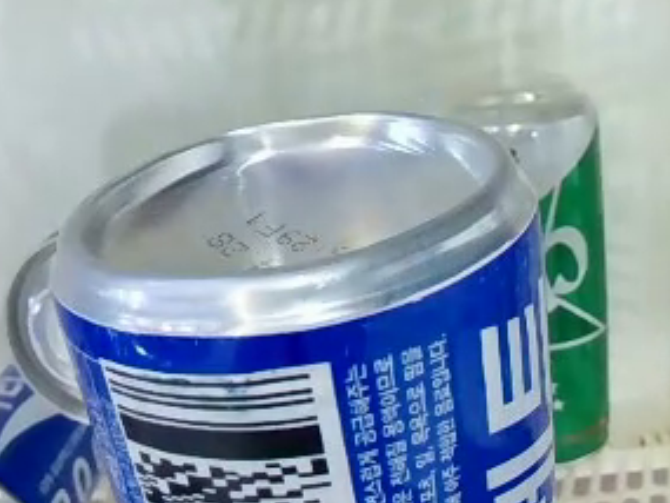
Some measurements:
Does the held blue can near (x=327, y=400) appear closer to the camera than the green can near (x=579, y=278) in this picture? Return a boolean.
True
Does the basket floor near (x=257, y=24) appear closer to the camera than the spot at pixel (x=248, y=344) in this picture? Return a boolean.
False
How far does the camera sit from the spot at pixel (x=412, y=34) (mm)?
313 mm or so.
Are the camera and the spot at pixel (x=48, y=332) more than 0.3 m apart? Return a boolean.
False
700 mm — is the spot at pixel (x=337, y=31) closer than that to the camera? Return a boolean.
True
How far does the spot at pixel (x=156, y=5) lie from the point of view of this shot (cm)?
It's 31 cm away.
